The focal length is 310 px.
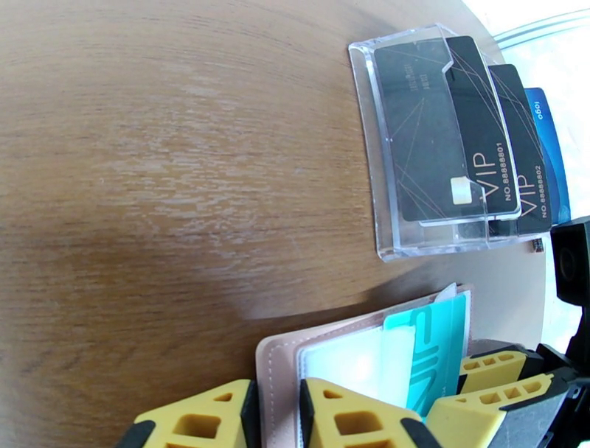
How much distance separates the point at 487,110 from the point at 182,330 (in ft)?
0.438

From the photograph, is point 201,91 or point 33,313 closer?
point 33,313

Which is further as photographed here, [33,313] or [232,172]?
[232,172]

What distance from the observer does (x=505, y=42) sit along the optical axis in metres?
0.429

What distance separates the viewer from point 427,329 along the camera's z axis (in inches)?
4.32

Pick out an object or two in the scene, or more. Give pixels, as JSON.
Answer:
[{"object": "clear rack", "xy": [369, 110]}, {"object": "blue card", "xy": [549, 140]}]

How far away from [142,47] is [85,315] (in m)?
0.080

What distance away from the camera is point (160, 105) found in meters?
0.080

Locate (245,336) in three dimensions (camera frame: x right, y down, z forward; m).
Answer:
(-0.011, 0.031, 0.090)

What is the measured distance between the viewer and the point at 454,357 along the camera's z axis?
0.116 m

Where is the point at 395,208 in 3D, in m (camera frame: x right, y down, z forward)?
(0.045, -0.010, 0.117)

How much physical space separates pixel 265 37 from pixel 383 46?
0.054 metres

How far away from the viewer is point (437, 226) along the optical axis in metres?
0.108

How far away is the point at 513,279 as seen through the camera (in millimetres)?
238

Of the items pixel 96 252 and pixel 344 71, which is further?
pixel 344 71

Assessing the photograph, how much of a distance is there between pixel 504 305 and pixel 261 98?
267 millimetres

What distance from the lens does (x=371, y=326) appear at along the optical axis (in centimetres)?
10.8

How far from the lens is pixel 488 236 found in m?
0.099
